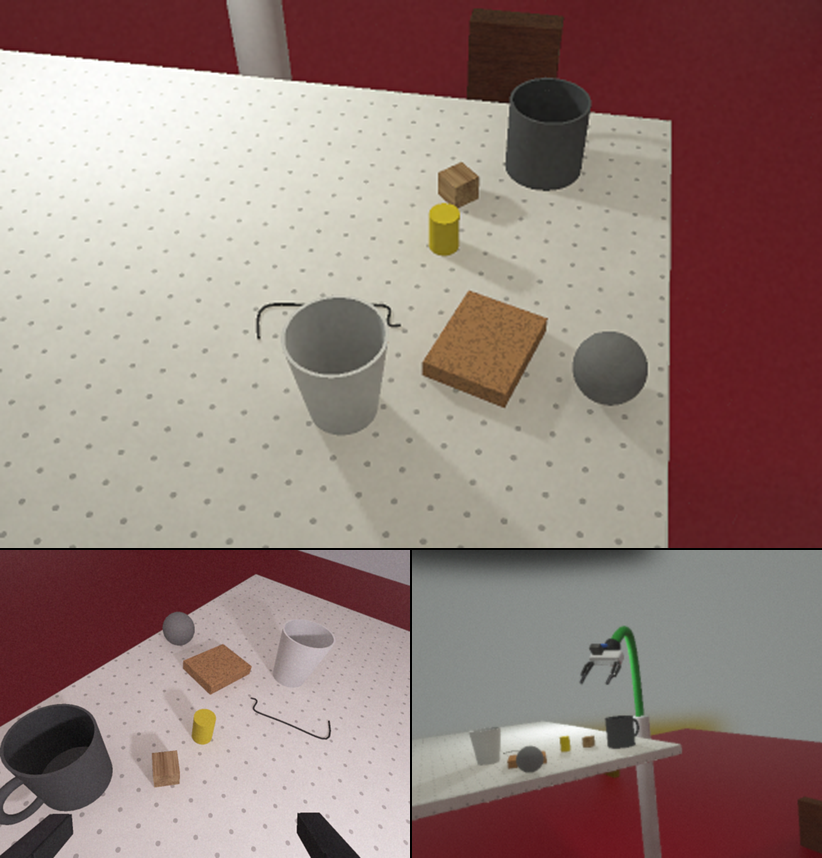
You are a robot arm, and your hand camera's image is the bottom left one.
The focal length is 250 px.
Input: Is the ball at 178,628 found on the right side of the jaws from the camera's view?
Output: No.
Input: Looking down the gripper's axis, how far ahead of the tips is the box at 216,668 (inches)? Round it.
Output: 15 inches.
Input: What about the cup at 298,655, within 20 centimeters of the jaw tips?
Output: No.
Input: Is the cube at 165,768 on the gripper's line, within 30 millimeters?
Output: No.
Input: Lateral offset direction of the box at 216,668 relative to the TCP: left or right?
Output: Right.
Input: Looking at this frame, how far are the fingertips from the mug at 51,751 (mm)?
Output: 292 millimeters.
